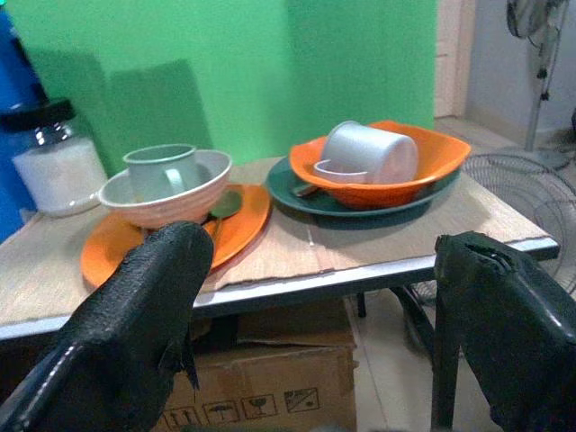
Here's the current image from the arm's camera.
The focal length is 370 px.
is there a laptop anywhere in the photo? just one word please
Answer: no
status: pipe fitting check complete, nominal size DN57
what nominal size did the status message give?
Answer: the nominal size given was DN57.
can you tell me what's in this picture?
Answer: two black gripper fingers reach toward a table holding stacked plates, bowls and mugs plus a jar, with a green backdrop behind and a cardboard box underneath.
Estimate, in the real 3D scene, the distance from the surface at (70, 61) to the point near (161, 171). [centimetres] Just the number.
Answer: 29.4
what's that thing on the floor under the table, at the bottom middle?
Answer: it's a brown cardboard box with symbols printed on its side.
Which has the larger depth value, the point near (161, 171) or the surface at (70, 61)?
Answer: surface at (70, 61)
